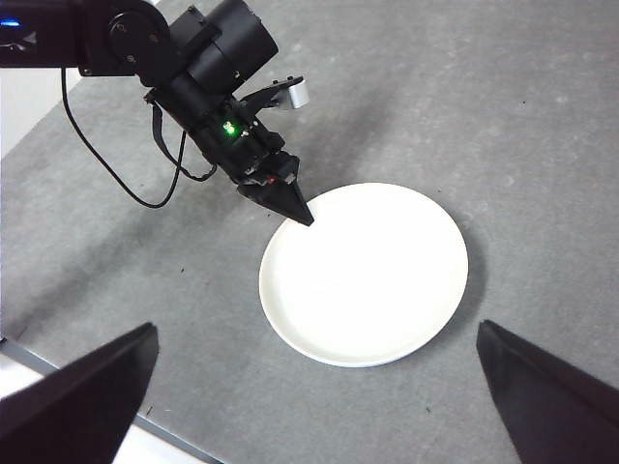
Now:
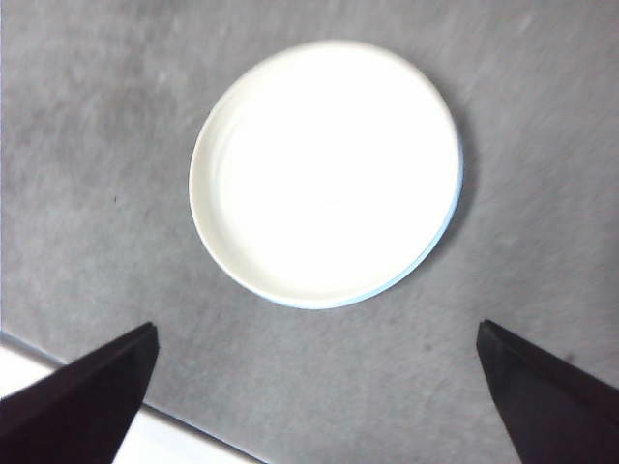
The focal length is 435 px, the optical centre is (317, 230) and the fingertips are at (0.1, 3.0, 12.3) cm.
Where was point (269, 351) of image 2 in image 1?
[298, 404]
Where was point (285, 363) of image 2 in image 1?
[310, 415]
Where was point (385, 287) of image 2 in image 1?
[399, 357]
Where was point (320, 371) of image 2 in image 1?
[339, 423]
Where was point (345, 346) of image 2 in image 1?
[362, 404]
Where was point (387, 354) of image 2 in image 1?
[395, 413]
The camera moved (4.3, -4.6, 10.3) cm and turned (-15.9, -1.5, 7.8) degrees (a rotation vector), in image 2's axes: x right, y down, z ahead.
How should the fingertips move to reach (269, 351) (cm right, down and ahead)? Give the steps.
In image 1: (298, 404)
Lens distortion: small
Corrected for the turn = (298, 404) rotated by (15.9, 1.5, -7.8) degrees = (325, 275)
Parallax in y = 275 - 351 = -76 px
Pixels from centre = 275 - 230 = 45 px
Depth = (focal length × move down - pixels from centre × move ahead) / parallax = (435 × (-4.6) - 45 × 10.3) / (-76) = (-2001 - 463.5) / (-76) = -2464.5 / (-76) = 32.4 cm
Right of the camera = (x - centre x) × depth / focal length = (269 - 317) × 32.4 / 435 = -3.6 cm
Down from the camera = (y - centre y) × depth / focal length = (351 - 230) × 32.4 / 435 = 9.0 cm
From the fingertips = (right, down, depth) - fingertips = (-3.6, 9.0, 32.4) - (0.1, 3.0, 12.3) = (-3.7, 6.0, 20.1) cm
Would the fingertips close on that exact spot? no
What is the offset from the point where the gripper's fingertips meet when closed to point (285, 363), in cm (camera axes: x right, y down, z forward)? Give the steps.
In image 1: (310, 415)
Lens distortion: small
Corrected for the turn = (310, 415) rotated by (15.9, 1.5, -7.8) degrees = (337, 283)
Parallax in y = 283 - 363 = -80 px
Pixels from centre = 283 - 230 = 53 px
Depth = (focal length × move down - pixels from centre × move ahead) / parallax = (435 × (-4.6) - 53 × 10.3) / (-80) = (-2001 - 545.9) / (-80) = -2546.9 / (-80) = 31.8 cm
Right of the camera = (x - centre x) × depth / focal length = (285 - 317) × 31.8 / 435 = -2.3 cm
Down from the camera = (y - centre y) × depth / focal length = (363 - 230) × 31.8 / 435 = 9.7 cm
From the fingertips = (right, down, depth) - fingertips = (-2.3, 9.7, 31.8) - (0.1, 3.0, 12.3) = (-2.4, 6.7, 19.5) cm
Would the fingertips close on that exact spot? no
